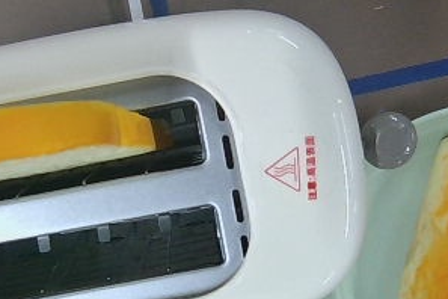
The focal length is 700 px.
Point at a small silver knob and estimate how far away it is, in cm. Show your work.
Position in the image: (389, 141)
Opposite edges: (389, 114), (389, 168)
Span in the image = 168 - 114 = 54 px
Real span ≈ 2.3 cm
Depth = focal length · real span / span in the image = 700 · 2.3 / 54 = 29.8 cm
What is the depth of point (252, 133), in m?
0.27
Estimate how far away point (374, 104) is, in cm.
42.8
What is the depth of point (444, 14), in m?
0.42
